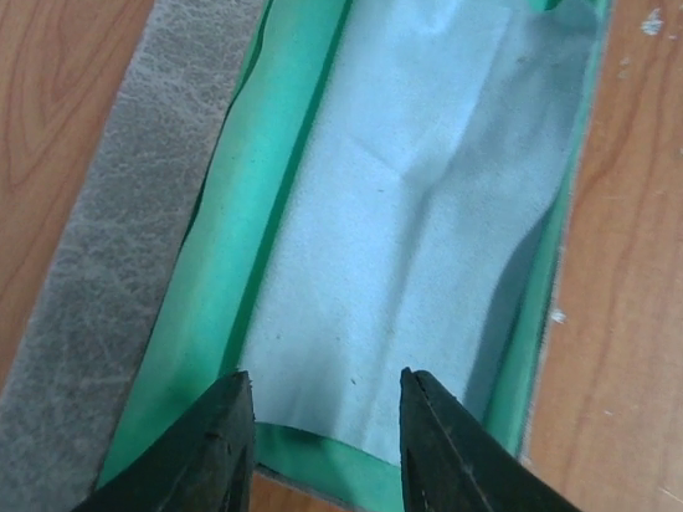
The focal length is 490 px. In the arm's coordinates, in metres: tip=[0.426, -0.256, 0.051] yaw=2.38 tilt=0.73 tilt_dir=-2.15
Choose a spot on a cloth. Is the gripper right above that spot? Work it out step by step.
Cloth: pixel (431, 172)
Spot straight below the gripper: (345, 393)
Offset right in the picture ~ 0.025 m
Offset up in the picture ~ 0.057 m
Picture right, in the arm's axes = (cos(yaw), sin(yaw)) = (cos(2.38), sin(2.38)) = (-0.724, 0.690)
Picture up, in the arm's axes = (-sin(yaw), cos(yaw)) = (-0.690, -0.724)
Move = offset right * picture right + offset up * picture up = 0.025 * (-0.724, 0.690) + 0.057 * (-0.690, -0.724) = (-0.057, -0.024) m
Goal = tip + move = (0.426, -0.256) + (-0.057, -0.024) = (0.369, -0.280) m
Length of the move = sqrt((-0.057)**2 + (-0.024)**2) = 0.062 m
Lined up (within 0.02 m)? 0.062 >= 0.02, so no
